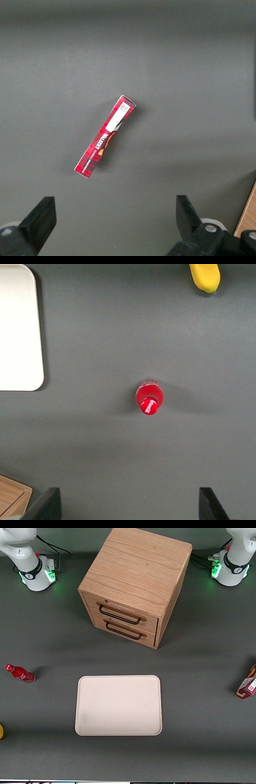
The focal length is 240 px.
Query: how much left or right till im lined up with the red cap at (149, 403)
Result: Right: 2.1 centimeters.
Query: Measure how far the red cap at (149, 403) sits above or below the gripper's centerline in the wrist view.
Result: Up: 3.6 centimeters.
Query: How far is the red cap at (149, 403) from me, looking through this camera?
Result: About 37.9 centimeters.
